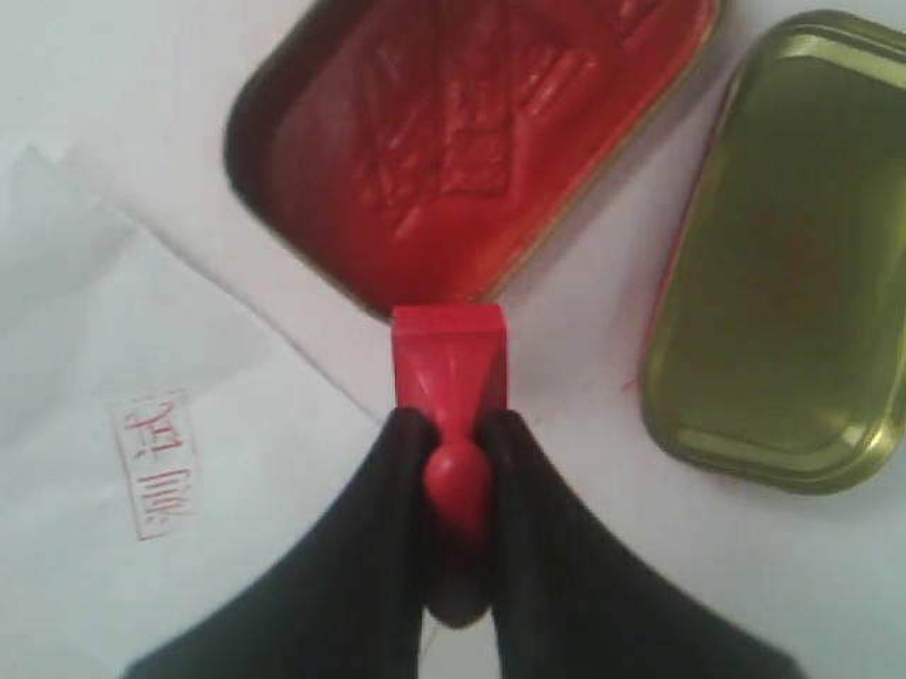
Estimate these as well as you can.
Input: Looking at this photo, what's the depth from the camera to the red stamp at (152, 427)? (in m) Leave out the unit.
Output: 0.198
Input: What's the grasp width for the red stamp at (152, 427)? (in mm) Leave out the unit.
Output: 20
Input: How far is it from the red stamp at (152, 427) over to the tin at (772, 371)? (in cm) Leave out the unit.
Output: 18.2
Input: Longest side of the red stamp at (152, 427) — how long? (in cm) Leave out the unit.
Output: 3.9
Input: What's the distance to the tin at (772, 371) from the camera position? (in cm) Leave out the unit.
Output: 21.2
